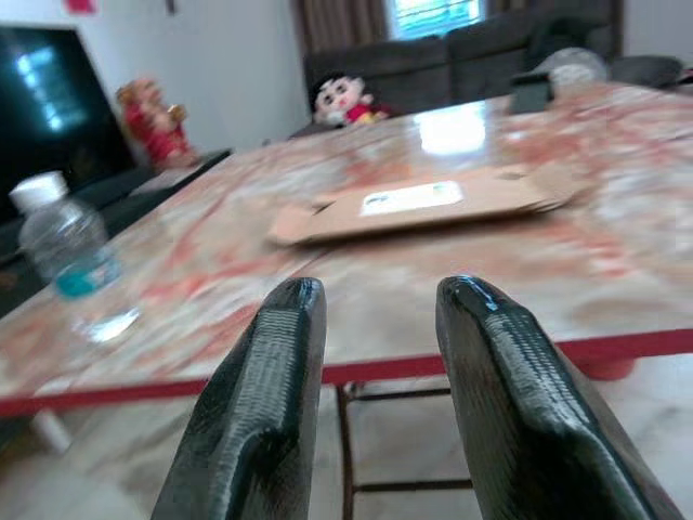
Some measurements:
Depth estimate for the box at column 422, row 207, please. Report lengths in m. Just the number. 0.433
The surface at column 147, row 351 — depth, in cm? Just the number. 34.1
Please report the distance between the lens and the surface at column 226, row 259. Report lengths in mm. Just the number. 471
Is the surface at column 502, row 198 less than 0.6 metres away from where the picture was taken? yep
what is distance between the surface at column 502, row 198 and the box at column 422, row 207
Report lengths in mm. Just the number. 75
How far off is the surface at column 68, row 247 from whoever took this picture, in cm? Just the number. 33.8
